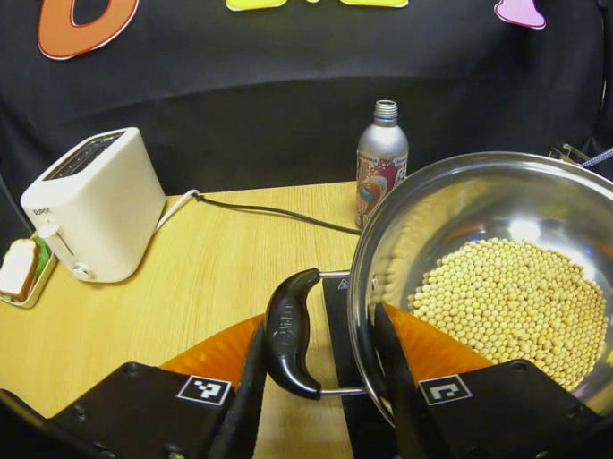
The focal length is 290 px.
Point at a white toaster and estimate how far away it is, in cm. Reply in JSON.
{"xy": [96, 202], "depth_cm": 22.9}
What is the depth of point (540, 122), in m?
0.553
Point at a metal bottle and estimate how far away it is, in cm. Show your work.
Location: (381, 165)
Endpoints: (357, 162), (406, 165)
Size in the image = √((406 − 357)² + (165 − 162)²) = 49 px
True size ≈ 5.5 cm
Depth = focal length × true size / size in the image = 290 × 5.5 / 49 = 32.6 cm
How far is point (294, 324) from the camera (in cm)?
11.2
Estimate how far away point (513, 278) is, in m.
0.175
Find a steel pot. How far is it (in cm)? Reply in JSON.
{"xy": [532, 200], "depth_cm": 19.2}
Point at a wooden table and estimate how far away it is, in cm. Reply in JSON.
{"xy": [191, 286], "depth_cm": 27.0}
